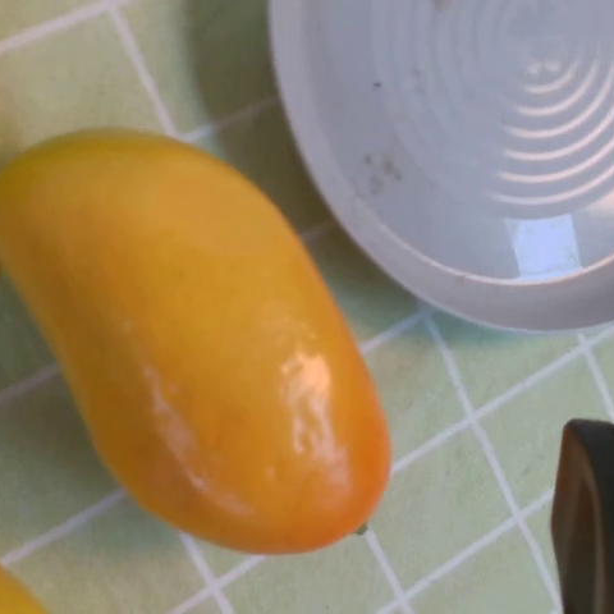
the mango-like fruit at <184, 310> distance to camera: 163 millimetres.
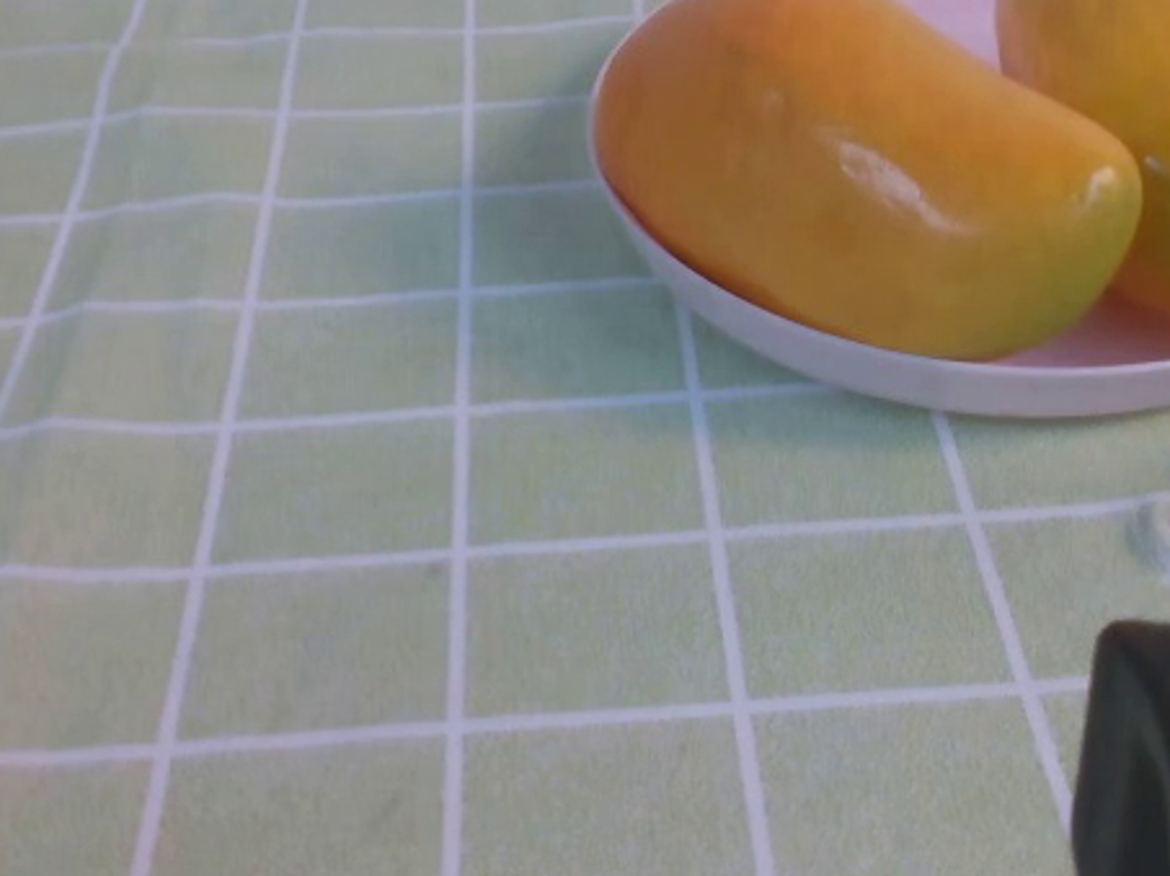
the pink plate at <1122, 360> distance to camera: 315 millimetres.
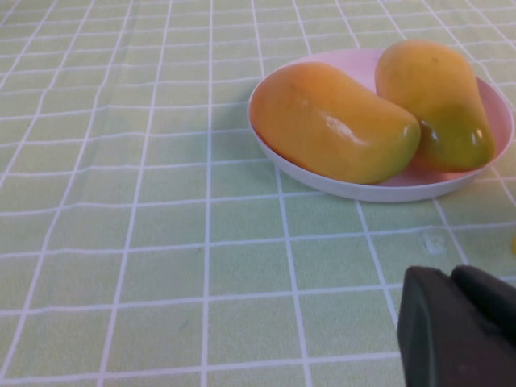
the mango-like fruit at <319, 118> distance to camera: 291 millimetres.
